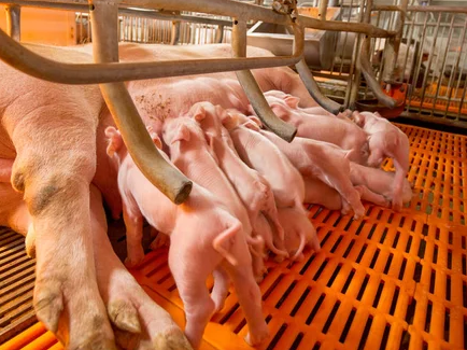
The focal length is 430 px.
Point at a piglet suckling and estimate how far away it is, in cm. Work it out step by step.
Pixel: (231, 205)
Opposite edges: (182, 116), (264, 338)
Span in the image = √((264 − 182)² + (338 − 116)²) = 237 px
Real span ≈ 34.4 cm
Depth = focal length × real span / span in the image = 430 × 34.4 / 237 = 62.4 cm
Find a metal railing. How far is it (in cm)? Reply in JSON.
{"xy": [455, 61], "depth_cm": 199.5}
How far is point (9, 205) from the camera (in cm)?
67.9
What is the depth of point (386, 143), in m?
0.906
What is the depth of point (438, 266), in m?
0.693
